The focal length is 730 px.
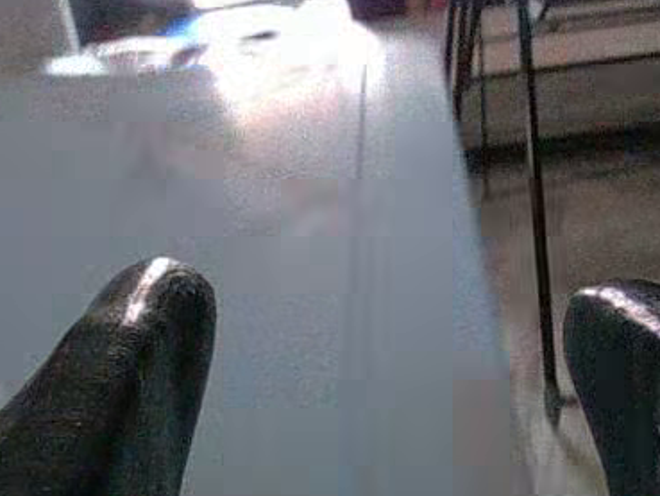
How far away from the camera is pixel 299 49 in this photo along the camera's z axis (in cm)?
37.1

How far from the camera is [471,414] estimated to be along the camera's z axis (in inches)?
6.02

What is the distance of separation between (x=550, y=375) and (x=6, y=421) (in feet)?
3.712

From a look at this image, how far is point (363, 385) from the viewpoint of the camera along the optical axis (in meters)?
0.163

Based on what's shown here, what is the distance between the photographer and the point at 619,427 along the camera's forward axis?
0.088 m

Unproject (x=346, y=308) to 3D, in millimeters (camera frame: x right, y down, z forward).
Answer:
(4, 16, 188)

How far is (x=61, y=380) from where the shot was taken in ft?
0.224

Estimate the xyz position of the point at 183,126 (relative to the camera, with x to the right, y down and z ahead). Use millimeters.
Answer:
(-62, -51, 308)

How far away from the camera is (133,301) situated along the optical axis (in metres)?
0.085

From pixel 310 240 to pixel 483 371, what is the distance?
7.5 centimetres

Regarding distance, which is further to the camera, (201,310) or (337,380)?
(337,380)

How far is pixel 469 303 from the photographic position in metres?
0.184

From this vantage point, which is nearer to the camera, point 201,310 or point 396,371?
point 201,310

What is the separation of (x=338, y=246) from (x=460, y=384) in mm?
67

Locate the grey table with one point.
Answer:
(36,192)

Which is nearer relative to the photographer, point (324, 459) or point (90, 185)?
point (324, 459)

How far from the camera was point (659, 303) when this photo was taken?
8.4cm

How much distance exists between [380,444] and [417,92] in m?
0.194
